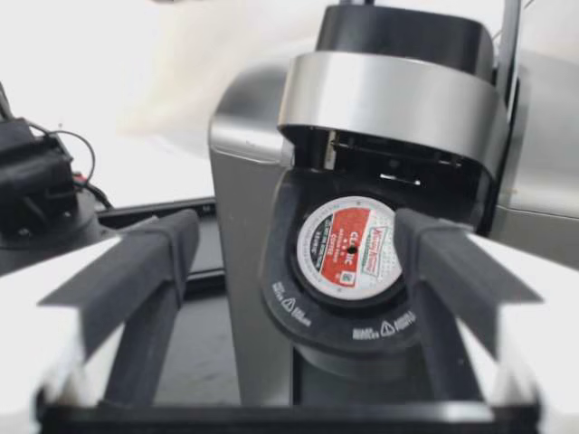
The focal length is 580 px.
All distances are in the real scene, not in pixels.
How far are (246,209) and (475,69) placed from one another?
0.170 metres

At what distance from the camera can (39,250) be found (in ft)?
1.873

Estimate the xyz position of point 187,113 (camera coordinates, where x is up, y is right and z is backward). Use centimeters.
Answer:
(18.1, -16.0, -93.2)

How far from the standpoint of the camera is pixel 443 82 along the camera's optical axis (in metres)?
0.229

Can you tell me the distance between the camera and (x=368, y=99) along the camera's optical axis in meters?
0.230

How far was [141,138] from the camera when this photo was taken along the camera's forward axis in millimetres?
972

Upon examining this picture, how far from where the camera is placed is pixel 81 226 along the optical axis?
23.65 inches

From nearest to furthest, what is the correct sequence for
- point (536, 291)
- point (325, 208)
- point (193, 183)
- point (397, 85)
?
point (536, 291), point (397, 85), point (325, 208), point (193, 183)

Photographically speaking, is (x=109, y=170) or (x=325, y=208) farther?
(x=109, y=170)

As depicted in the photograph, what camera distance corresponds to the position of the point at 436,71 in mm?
228

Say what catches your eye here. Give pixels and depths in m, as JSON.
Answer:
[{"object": "capsule", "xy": [348, 249], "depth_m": 0.272}]

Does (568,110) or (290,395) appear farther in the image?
(290,395)

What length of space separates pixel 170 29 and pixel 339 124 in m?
0.707

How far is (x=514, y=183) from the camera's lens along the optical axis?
304 mm

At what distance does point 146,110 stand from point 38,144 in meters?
0.408

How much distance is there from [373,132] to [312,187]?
71 millimetres

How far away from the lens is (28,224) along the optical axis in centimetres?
57.7

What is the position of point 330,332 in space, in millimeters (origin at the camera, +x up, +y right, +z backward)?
(-48, 20, -260)
